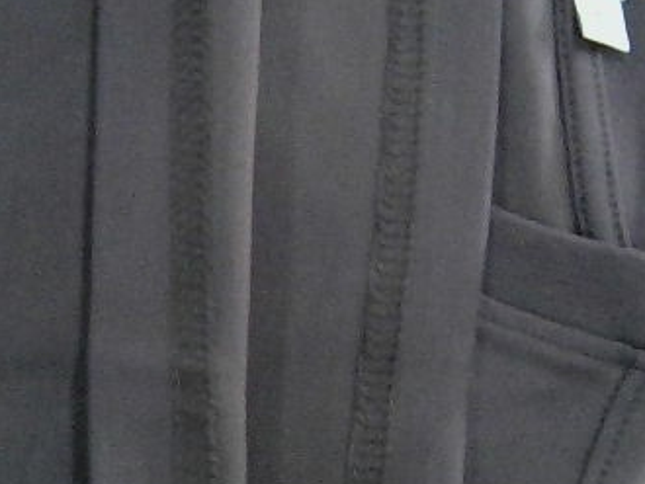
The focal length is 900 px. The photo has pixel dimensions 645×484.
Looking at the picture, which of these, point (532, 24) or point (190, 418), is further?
point (532, 24)

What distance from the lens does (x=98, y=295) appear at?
15.7 cm

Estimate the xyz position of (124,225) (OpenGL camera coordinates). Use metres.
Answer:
(-0.035, 0.003, -0.160)

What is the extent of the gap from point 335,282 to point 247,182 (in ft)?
0.079

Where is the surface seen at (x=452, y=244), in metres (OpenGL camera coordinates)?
(0.024, -0.001, -0.170)

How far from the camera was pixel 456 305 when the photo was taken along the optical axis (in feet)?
0.554

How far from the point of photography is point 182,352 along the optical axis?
15.7 centimetres

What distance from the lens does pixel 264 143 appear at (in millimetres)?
167

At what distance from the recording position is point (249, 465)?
157 millimetres

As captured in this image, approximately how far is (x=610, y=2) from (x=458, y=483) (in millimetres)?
101

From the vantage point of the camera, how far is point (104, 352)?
15.5 centimetres

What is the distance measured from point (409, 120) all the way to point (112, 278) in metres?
0.063

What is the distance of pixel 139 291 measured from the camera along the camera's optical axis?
0.519 feet

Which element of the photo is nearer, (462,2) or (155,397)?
(155,397)

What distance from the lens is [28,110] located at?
6.33 inches

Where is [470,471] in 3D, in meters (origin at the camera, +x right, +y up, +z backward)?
(0.027, -0.042, -0.164)

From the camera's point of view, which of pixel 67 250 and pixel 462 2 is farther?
pixel 462 2

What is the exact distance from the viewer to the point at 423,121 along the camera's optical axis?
0.173m

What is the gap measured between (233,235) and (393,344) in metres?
0.035
